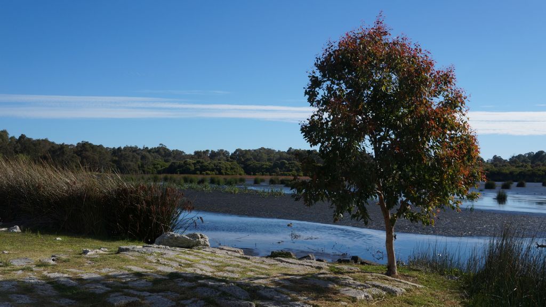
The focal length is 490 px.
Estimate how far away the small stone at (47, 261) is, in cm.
765.6
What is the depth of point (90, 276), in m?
6.832
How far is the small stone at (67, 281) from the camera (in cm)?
638.7
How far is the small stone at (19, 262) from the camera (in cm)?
751.2
